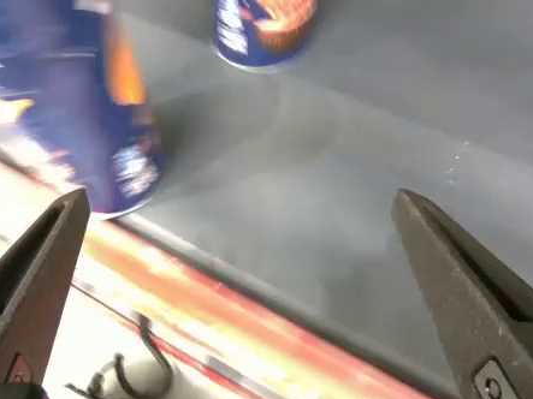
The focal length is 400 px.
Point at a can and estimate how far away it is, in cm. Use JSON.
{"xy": [261, 25], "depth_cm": 23.1}
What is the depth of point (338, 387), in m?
0.186
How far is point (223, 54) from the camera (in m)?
0.272
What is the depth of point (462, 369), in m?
0.087
